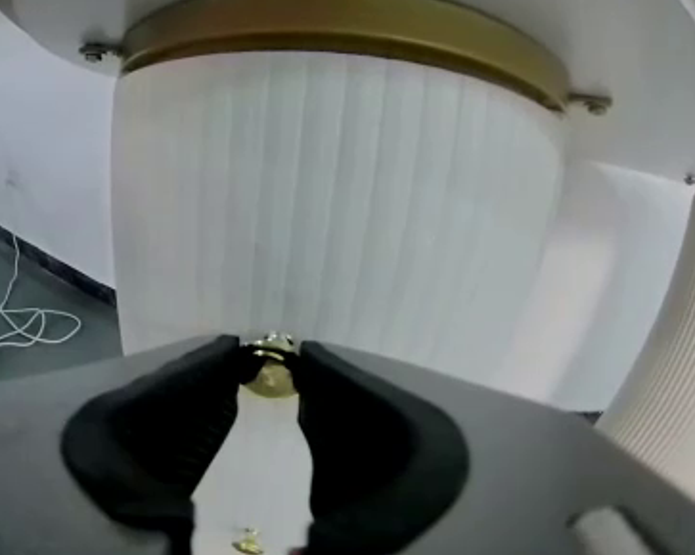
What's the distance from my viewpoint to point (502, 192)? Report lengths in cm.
10.1 cm.

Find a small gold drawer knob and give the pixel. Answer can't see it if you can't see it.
(270, 372)

